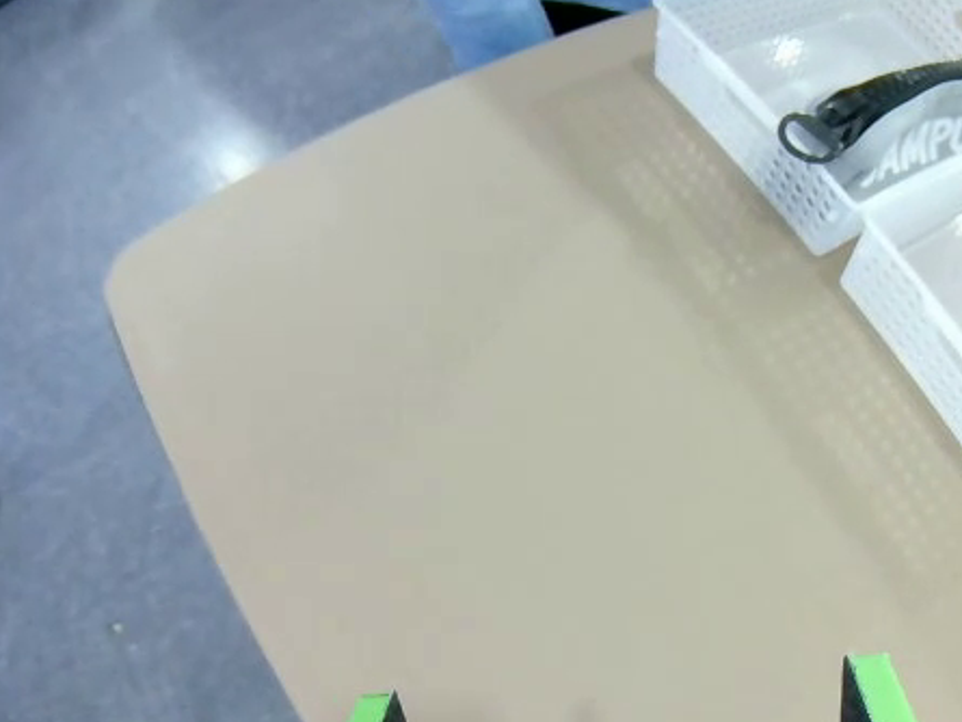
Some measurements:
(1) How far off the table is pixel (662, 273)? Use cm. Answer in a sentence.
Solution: It's 0.0cm up.
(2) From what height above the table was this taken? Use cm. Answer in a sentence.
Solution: The camera is at 42.6cm.
